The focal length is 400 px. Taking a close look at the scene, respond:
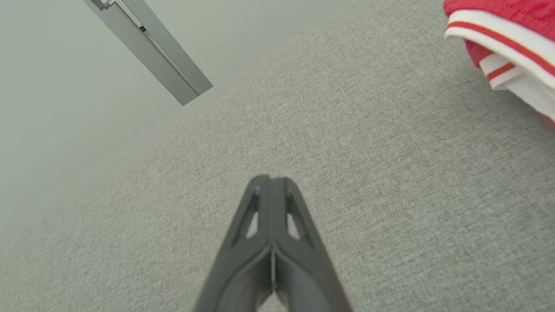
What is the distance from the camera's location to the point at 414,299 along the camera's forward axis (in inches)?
6.58

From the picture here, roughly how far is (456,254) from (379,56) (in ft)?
0.54

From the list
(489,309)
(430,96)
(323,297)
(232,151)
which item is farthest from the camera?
(232,151)

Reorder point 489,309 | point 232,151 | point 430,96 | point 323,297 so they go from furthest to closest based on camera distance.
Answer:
point 232,151
point 430,96
point 489,309
point 323,297

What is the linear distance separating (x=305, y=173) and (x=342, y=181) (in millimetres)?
28

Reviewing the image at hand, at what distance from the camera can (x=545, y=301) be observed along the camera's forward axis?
0.473 feet

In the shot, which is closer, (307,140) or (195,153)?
(307,140)

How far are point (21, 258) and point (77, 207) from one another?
0.08 metres

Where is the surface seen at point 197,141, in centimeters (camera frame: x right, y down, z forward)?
(-7.1, -1.3, 35.4)

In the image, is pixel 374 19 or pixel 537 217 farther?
pixel 374 19

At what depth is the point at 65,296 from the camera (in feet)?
0.99

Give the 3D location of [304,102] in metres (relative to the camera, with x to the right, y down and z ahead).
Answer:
(0.020, -0.040, 0.300)

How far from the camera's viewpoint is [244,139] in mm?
309

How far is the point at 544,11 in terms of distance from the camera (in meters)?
0.17

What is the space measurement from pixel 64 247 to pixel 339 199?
0.28 m

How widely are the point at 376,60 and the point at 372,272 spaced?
162 mm

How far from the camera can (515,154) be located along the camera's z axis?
7.28 inches

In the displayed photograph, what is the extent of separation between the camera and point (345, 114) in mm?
265

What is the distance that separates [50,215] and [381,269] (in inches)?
16.03

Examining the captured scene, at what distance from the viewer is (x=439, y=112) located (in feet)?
0.73

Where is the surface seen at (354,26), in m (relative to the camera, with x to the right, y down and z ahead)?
(0.067, -0.113, 0.348)

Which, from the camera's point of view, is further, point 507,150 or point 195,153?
point 195,153

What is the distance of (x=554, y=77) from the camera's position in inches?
5.99
